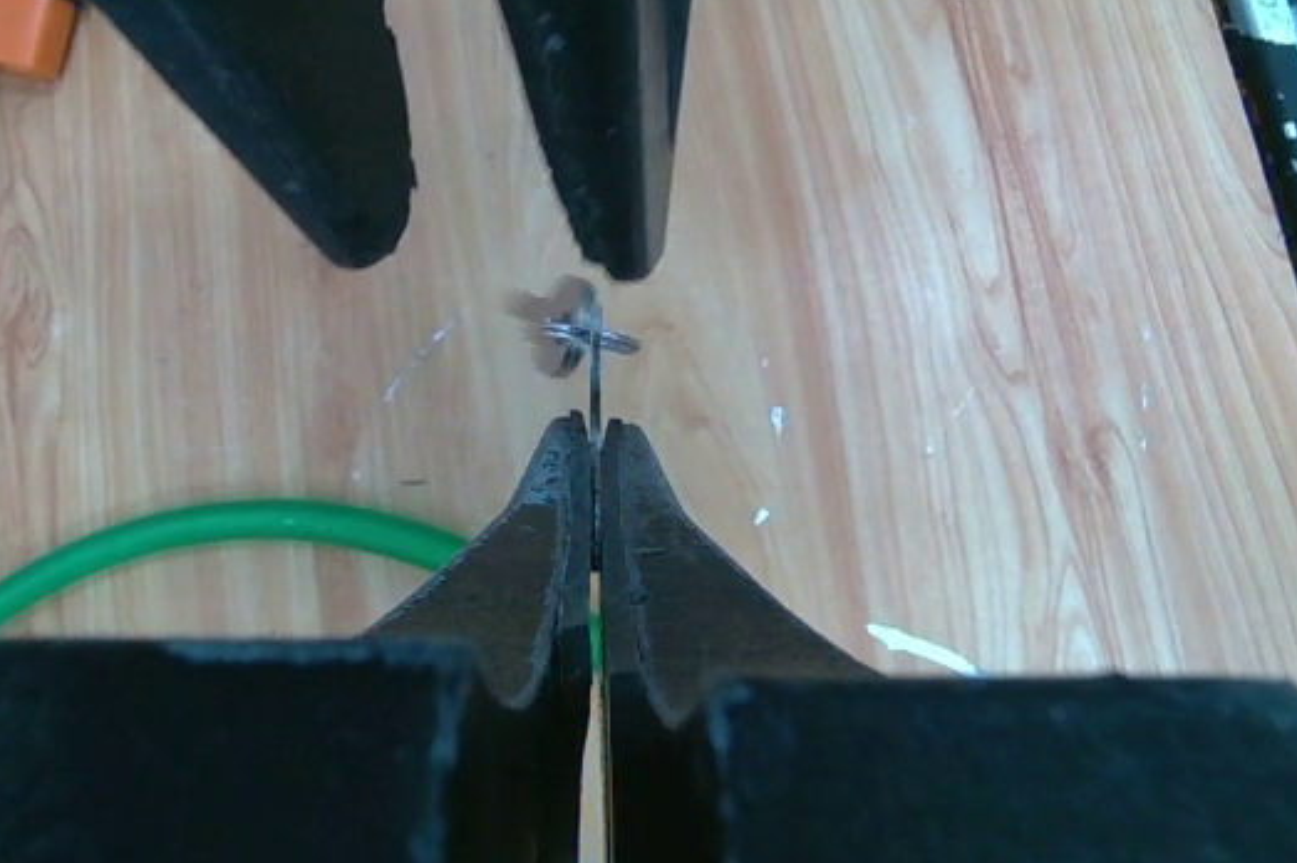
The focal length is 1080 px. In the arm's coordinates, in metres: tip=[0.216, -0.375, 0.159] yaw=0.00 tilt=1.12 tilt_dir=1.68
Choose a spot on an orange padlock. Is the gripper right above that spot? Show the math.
Orange padlock: pixel (1, 3)
Spot straight below the gripper: (718, 495)
Gap right in the picture ≈ -0.220 m
Gap up in the picture ≈ 0.150 m
Picture right, in the arm's axes = (cos(yaw), sin(yaw)) = (cos(0.00), sin(0.00)) = (1.000, 0.000)
Picture up, in the arm's axes = (-sin(yaw), cos(yaw)) = (0.000, 1.000)
Move = gap right × picture right + gap up × picture up = -0.220 × (1.000, 0.000) + 0.150 × (0.000, 1.000) = (-0.220, 0.150) m
Target = tip + move = (0.216, -0.375) + (-0.220, 0.150) = (-0.004, -0.225) m
Length of the move = √((-0.220)² + 0.150²) = 0.266 m
Lined up (within 0.02 m)? 0.266 ≥ 0.02, so no
